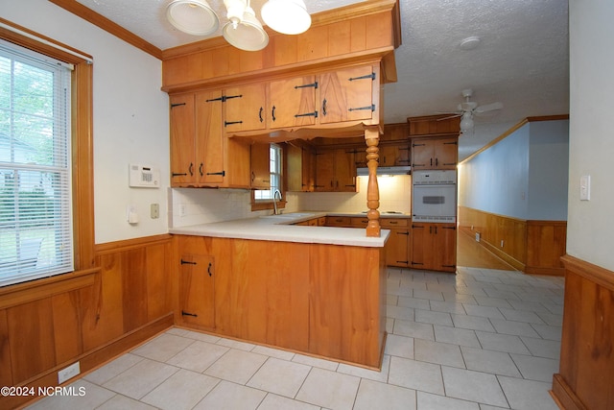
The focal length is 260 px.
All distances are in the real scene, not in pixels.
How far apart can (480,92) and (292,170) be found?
2.97 m

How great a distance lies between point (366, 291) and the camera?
1.89 metres

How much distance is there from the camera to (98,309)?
77.2 inches

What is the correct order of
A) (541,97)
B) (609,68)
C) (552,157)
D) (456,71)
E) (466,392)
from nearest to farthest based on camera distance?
(609,68) → (466,392) → (456,71) → (541,97) → (552,157)

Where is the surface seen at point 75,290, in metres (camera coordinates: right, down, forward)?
(-1.62, 0.60, 1.83)

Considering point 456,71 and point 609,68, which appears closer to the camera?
point 609,68

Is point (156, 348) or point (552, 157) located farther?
point (552, 157)

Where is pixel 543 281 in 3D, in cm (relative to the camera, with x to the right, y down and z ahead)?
(351, 114, 389)

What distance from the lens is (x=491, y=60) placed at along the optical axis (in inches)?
101

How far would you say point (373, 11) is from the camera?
70.4 inches

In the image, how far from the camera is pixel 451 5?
1828mm

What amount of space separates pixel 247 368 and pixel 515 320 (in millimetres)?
2659

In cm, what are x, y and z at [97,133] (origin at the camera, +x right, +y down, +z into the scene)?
(-156, -53, 195)

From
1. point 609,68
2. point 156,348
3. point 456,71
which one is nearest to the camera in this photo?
point 609,68

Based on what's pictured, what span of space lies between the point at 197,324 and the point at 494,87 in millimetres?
4221

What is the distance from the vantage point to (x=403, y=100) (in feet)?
11.8

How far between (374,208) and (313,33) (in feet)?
4.61

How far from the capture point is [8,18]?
4.92ft

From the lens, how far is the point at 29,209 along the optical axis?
1.61 metres

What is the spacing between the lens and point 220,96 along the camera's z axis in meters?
2.37

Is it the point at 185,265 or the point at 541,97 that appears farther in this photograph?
the point at 541,97

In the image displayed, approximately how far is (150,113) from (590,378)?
3.49 m

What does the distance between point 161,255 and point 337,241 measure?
5.55ft
